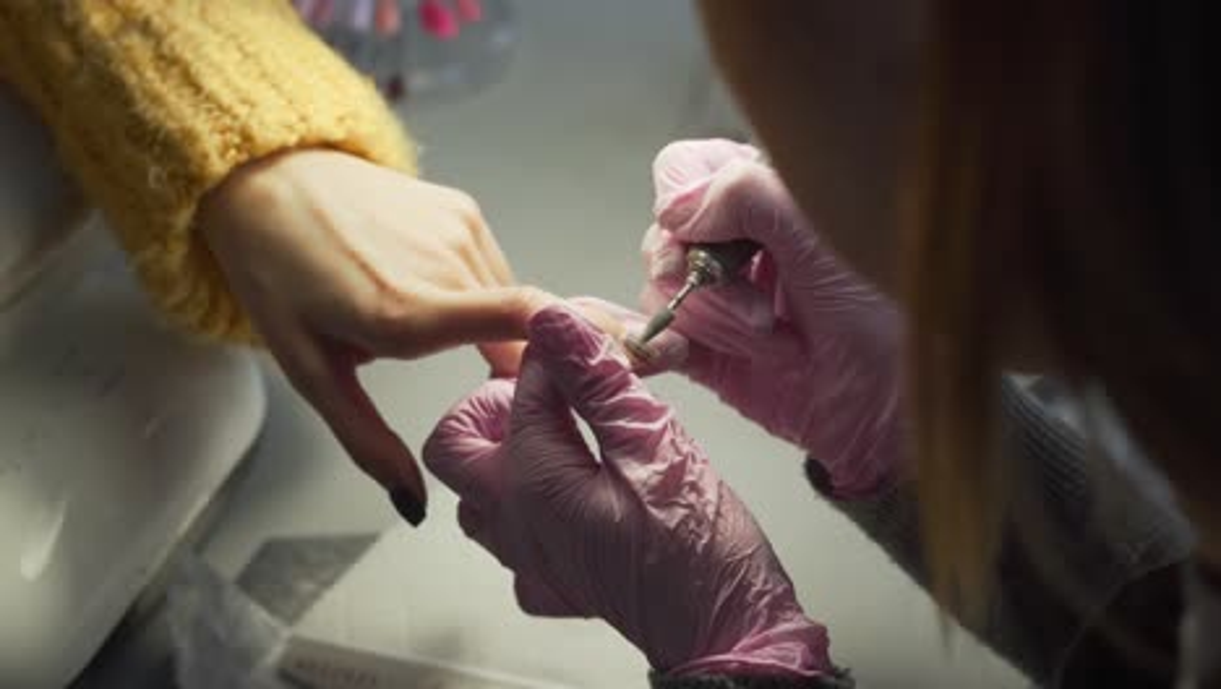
<question>depth of the pink latex glove seen at <617, 515>
1: 2578 millimetres 2: 708 millimetres 3: 4921 millimetres 4: 1351 millimetres</question>
<answer>2: 708 millimetres</answer>
<question>What does the pink latex glove seen at <617, 515> measure across?
1: 26 millimetres 2: 77 millimetres 3: 45 millimetres</question>
<answer>2: 77 millimetres</answer>
